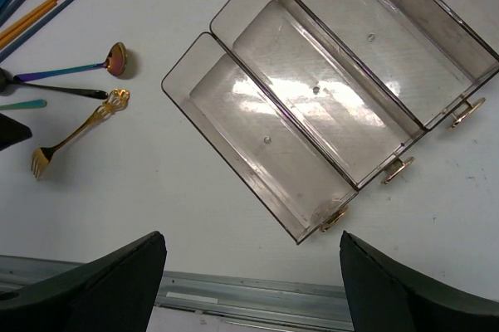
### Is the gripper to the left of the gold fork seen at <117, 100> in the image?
no

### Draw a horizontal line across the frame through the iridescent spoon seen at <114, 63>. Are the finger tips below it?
Yes.

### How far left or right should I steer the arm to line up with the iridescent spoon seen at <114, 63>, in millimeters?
Close to 185 millimeters to the left.

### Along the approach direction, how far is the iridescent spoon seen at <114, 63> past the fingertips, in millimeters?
Looks like 308 millimeters.

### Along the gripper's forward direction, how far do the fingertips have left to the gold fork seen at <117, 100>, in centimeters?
About 29.3 centimeters, forward only.

